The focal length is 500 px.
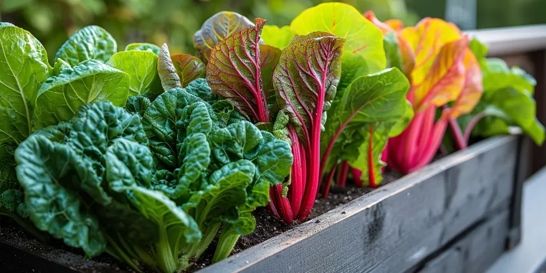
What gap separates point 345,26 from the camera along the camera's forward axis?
35.4 inches

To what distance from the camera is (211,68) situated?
76cm

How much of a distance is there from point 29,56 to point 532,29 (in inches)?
99.2

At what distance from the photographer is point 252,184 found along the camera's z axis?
2.19 feet

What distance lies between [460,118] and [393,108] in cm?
67

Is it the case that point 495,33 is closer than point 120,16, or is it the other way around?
point 495,33

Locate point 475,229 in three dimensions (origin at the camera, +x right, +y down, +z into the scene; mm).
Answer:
(565, 259, 1405)

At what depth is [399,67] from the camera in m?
1.07

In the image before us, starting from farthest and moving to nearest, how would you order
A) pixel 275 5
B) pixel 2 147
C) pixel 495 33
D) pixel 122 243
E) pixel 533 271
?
pixel 275 5 > pixel 495 33 > pixel 533 271 > pixel 2 147 > pixel 122 243

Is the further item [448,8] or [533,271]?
[448,8]

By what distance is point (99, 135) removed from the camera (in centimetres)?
61

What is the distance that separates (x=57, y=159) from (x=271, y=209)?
385 millimetres

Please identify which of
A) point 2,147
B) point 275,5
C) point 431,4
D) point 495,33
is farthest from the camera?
point 431,4

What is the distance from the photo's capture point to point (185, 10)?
124 inches

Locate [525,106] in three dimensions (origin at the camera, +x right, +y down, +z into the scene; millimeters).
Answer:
(737, -88, 1468)

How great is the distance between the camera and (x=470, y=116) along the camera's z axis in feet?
4.95

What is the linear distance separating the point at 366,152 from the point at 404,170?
234 mm

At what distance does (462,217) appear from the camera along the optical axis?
130 cm

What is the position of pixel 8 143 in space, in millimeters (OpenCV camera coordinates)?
(-388, 10, 737)

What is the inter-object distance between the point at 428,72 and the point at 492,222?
0.62 meters

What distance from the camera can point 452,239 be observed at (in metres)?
1.31

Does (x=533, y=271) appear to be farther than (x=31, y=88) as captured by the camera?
Yes

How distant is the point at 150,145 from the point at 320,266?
1.02 ft
